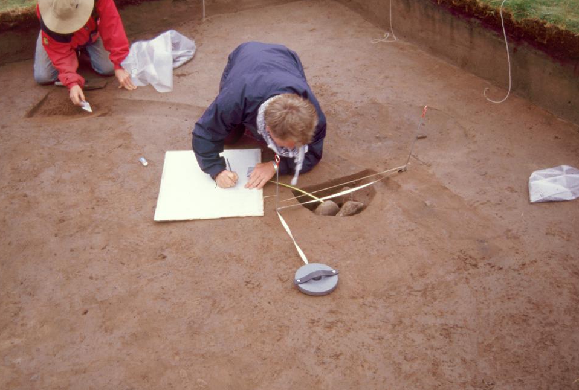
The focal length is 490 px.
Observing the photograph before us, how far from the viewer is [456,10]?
13.7 ft

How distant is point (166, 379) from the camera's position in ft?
7.28

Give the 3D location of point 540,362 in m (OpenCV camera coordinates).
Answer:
(1.15, 0.77, 2.31)

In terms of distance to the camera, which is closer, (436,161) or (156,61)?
(436,161)

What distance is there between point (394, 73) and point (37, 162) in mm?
2987

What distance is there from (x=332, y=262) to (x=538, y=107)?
7.25 ft

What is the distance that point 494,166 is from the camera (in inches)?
130

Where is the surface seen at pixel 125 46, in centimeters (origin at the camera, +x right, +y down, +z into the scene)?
(-144, -131, 417)

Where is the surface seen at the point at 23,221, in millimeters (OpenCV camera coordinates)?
(-1675, 169, 2967)

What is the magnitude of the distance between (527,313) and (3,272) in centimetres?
282

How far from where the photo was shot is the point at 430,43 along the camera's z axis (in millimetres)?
4529

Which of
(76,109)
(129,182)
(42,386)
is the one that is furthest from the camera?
(76,109)

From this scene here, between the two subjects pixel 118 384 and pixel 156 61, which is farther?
pixel 156 61

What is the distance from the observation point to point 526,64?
3.78 meters

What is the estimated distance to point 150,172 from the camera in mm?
3315

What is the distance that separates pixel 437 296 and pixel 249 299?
3.19 feet

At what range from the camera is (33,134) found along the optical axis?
3.64 meters

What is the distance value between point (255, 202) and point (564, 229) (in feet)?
5.94

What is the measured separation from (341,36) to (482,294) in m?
3.14

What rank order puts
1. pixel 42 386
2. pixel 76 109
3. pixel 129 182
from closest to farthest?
pixel 42 386 < pixel 129 182 < pixel 76 109

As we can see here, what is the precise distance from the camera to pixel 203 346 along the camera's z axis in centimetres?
234

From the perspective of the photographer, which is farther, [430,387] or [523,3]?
[523,3]

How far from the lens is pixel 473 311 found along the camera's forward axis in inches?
98.4
